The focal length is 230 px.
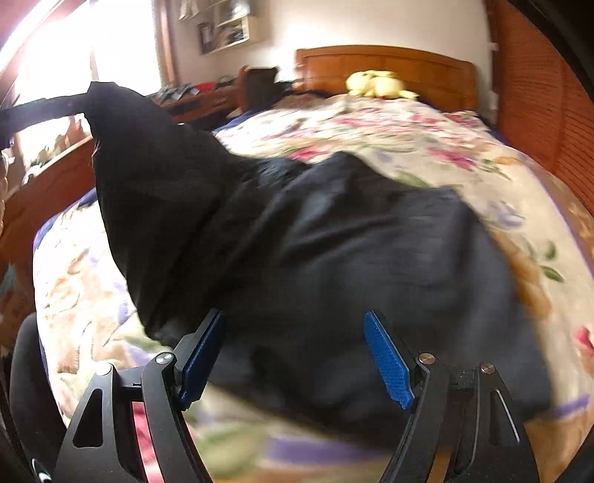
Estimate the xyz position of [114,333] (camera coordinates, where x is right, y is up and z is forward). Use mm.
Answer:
(-227, -102, 210)

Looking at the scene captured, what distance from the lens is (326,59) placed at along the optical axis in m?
1.24

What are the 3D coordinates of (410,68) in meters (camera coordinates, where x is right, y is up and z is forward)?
(0.753, 1.209, 1.019)

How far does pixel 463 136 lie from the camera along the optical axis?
0.71m

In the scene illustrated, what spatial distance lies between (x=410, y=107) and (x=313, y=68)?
2.657 ft

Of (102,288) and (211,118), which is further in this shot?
(211,118)

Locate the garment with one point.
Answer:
[353,253]

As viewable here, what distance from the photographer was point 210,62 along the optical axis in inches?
57.06

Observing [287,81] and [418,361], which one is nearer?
[418,361]

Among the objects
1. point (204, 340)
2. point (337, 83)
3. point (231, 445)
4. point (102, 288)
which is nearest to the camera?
point (204, 340)

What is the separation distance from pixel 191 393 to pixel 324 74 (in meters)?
1.85

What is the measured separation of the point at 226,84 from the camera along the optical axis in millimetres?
1612

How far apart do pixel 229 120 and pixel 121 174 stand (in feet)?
5.63

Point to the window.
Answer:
[127, 46]

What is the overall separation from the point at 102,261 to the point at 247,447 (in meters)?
0.42

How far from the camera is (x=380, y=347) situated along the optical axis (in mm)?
89

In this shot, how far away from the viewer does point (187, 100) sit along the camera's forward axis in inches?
45.74

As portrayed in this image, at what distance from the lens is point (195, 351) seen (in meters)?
0.08

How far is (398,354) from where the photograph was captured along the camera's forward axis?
7.4 cm
